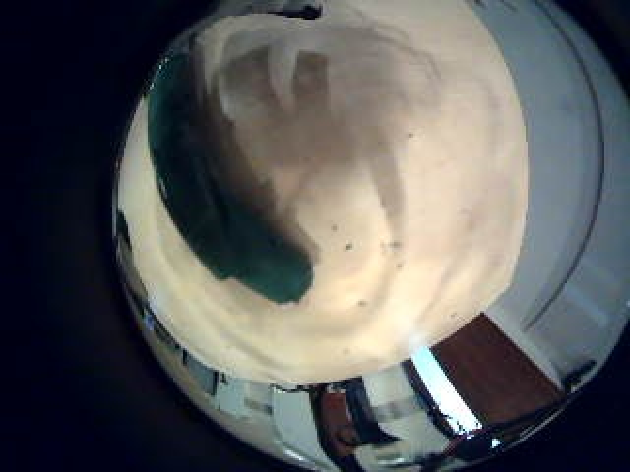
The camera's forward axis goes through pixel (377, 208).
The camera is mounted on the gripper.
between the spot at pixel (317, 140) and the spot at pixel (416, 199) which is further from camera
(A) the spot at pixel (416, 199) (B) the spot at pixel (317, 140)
A
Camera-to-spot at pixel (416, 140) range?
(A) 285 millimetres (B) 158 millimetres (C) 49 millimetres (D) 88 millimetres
D
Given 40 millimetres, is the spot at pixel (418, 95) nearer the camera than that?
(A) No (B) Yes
A
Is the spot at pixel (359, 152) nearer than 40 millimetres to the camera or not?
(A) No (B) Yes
A
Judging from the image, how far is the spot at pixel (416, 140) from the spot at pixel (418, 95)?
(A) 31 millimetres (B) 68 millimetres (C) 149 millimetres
A
